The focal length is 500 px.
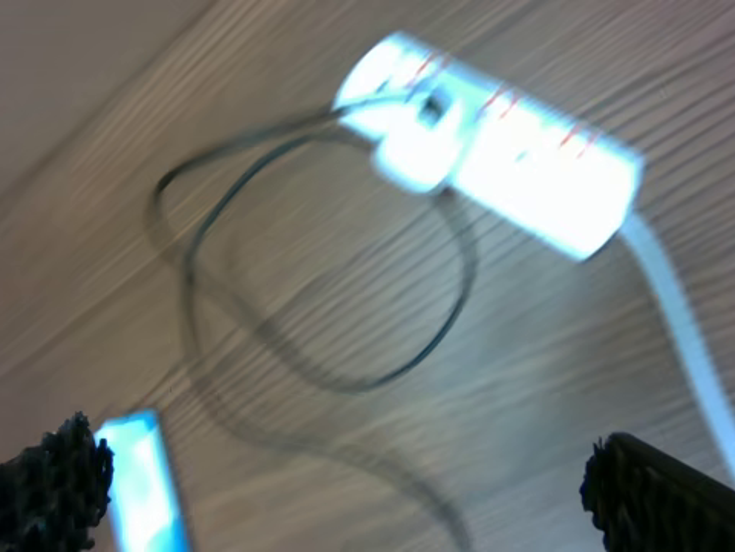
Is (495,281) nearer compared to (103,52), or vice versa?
(495,281)

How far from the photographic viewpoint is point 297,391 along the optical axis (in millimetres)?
404

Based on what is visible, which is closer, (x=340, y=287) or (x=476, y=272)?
(x=476, y=272)

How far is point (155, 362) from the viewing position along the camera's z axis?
45.5 centimetres

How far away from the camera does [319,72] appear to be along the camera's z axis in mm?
390

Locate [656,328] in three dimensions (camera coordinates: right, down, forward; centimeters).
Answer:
(18.2, 3.3, 31.5)

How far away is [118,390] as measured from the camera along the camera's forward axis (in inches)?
18.58

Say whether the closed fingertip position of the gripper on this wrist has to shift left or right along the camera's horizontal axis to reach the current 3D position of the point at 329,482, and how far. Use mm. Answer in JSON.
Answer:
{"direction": "left", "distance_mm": 28}

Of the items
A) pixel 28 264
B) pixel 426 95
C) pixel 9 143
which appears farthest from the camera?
pixel 28 264

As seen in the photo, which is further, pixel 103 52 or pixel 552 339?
pixel 103 52

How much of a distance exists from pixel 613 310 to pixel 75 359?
485 mm

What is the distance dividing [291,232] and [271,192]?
3.8 centimetres

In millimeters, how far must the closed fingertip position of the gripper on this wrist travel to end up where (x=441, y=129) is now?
244

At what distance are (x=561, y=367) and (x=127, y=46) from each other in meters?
0.439

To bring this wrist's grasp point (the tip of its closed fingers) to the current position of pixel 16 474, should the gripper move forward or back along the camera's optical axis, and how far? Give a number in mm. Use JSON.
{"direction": "back", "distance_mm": 24}

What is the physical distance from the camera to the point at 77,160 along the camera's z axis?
484 mm

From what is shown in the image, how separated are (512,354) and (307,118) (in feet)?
0.781

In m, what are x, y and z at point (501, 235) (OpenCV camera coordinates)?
(0.093, -0.028, 0.346)

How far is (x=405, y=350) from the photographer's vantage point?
0.371 meters

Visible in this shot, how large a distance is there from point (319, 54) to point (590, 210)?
23.6cm

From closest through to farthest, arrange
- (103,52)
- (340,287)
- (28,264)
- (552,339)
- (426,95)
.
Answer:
(426,95)
(552,339)
(340,287)
(103,52)
(28,264)

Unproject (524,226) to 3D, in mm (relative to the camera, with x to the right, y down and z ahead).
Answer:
(107, -34, 340)

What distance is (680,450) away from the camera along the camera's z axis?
1.022 feet

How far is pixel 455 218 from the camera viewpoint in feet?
1.169

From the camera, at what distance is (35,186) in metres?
0.505

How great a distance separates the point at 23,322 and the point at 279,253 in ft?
1.045

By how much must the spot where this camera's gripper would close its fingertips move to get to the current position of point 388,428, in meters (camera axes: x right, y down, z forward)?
(0.017, 0.081, 0.283)
